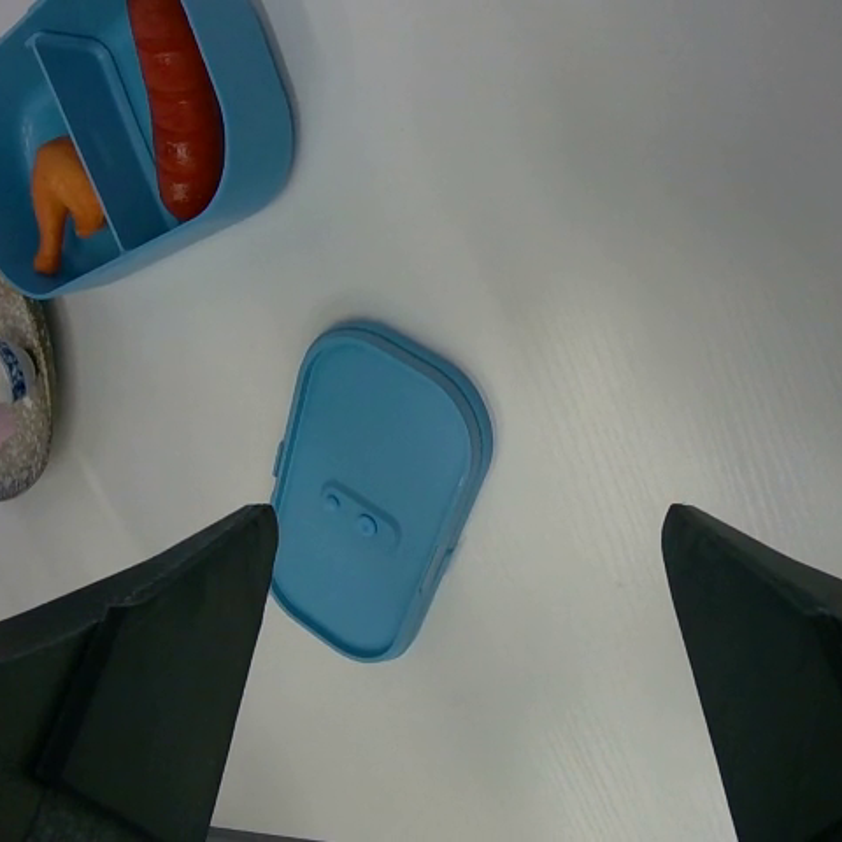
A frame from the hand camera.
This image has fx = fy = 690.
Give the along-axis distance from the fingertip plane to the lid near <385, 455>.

The lid near <385, 455> is 11 cm ahead.

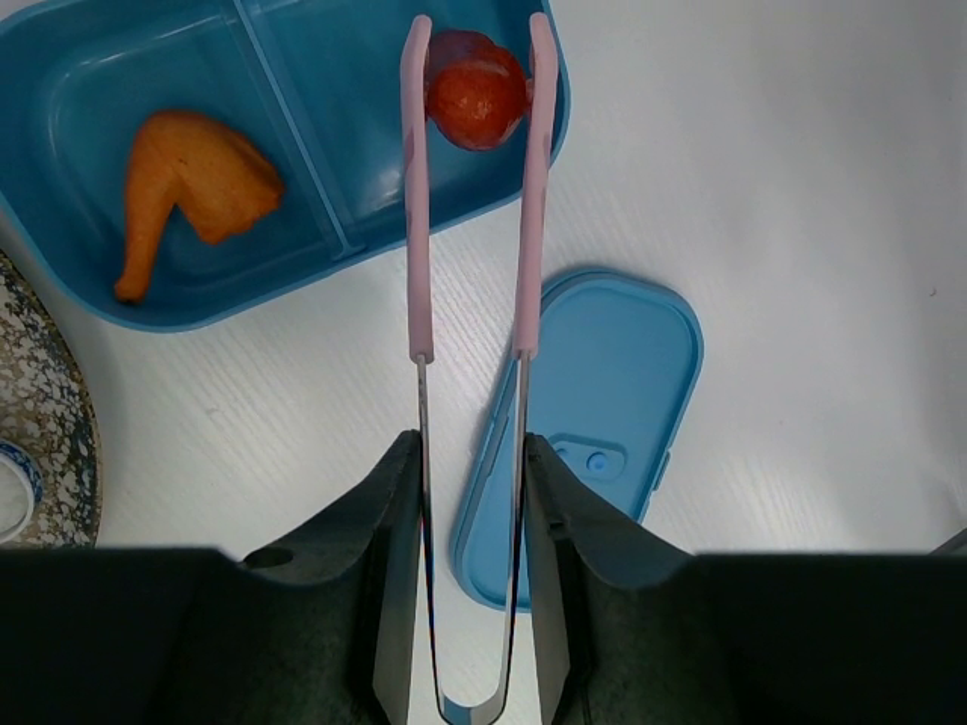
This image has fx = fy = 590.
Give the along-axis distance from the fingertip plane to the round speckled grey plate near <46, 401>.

The round speckled grey plate near <46, 401> is 5 cm ahead.

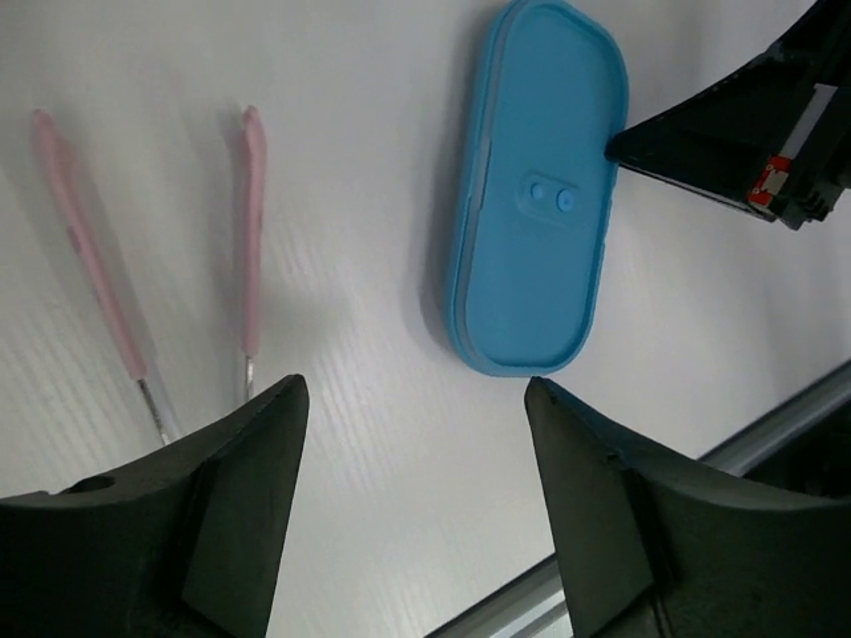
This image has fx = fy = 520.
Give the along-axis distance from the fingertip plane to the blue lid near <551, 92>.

The blue lid near <551, 92> is 18 cm ahead.

